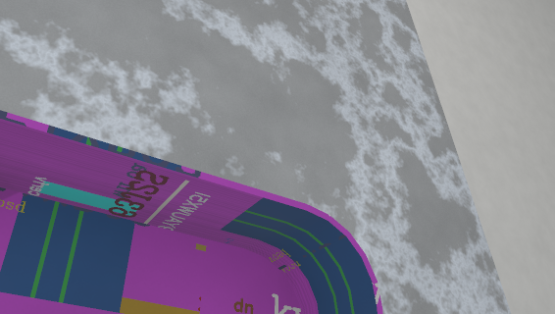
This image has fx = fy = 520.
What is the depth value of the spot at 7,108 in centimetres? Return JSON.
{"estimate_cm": 21.6}
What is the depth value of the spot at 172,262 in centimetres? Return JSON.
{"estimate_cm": 22.2}
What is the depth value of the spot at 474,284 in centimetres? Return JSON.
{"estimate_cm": 32.7}
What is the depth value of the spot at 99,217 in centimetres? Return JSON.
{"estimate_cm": 21.3}
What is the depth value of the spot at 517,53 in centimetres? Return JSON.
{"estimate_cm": 208.5}
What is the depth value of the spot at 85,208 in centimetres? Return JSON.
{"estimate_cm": 21.1}
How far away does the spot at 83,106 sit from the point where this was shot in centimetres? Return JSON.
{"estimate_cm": 23.6}
